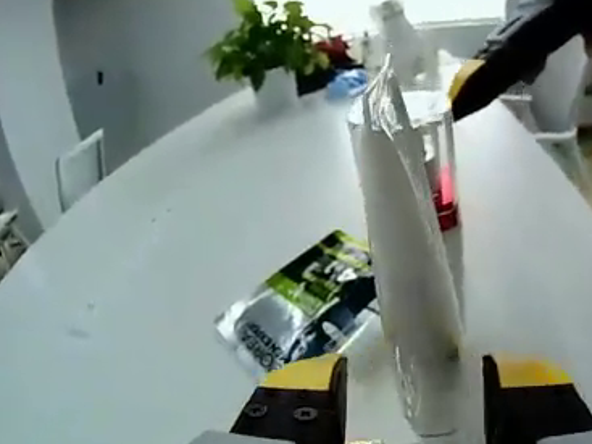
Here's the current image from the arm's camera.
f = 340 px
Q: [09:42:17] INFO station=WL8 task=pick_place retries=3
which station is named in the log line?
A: station WL8
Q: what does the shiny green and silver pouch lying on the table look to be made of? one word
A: foil
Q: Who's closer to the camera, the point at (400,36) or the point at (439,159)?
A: The closer one is the point at (439,159).
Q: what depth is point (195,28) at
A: Somewhere near 218.4 cm.
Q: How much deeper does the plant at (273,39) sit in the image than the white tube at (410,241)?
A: It's 82.5 cm deeper.
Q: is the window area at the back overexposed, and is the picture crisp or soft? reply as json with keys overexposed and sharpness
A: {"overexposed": true, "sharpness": "soft"}
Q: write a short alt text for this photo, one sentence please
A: a gripper with yellow and black fingers around a slim white packet above a white table with a plant at the far end.
